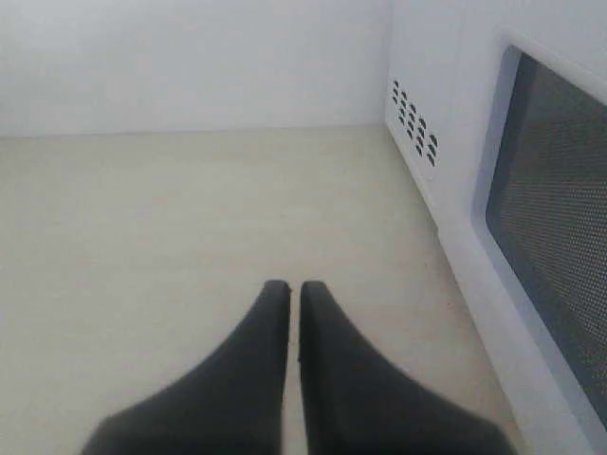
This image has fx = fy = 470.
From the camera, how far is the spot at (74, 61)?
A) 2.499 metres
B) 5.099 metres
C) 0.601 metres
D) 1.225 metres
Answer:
C
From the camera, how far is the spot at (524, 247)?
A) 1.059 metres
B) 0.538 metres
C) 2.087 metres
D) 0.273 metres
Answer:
D
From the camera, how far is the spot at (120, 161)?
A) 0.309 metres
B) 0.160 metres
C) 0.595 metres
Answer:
C
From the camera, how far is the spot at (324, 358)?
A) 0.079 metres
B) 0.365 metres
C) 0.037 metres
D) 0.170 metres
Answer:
A
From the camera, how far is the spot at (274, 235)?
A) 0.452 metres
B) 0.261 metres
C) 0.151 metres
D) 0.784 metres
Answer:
A
